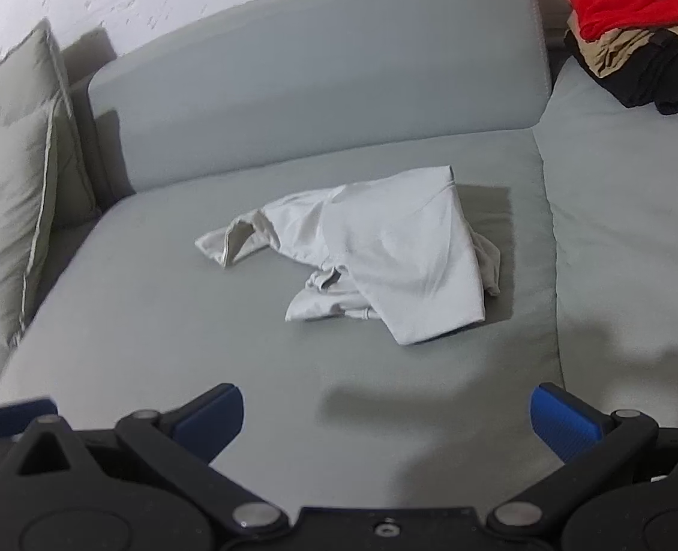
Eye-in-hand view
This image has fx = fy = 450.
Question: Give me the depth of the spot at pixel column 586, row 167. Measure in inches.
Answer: The depth is 16.2 inches.

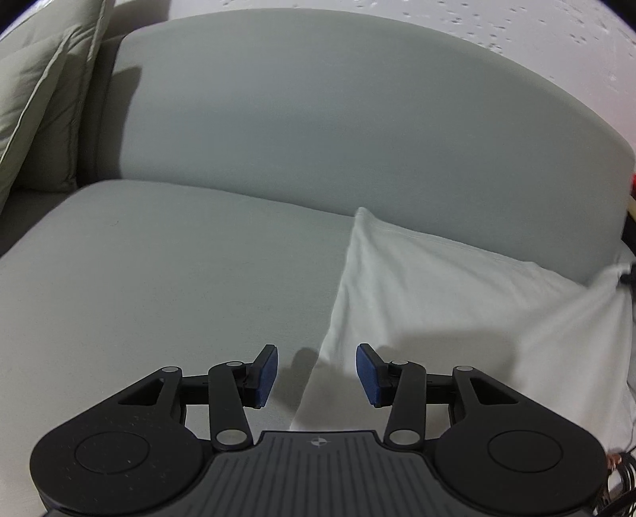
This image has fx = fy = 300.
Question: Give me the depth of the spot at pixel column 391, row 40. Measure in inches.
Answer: The depth is 9.9 inches.

